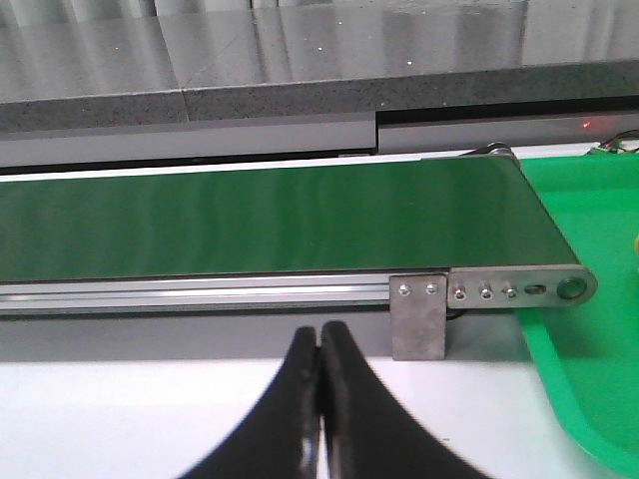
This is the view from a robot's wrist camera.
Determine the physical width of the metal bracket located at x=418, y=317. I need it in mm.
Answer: Around 34 millimetres
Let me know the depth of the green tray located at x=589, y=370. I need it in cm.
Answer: Around 29.9 centimetres
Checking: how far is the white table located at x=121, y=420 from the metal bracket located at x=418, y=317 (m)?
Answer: Around 0.199 metres
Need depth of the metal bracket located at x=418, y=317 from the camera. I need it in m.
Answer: Around 0.305 metres
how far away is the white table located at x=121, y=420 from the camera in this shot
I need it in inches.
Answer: Around 12.3 inches
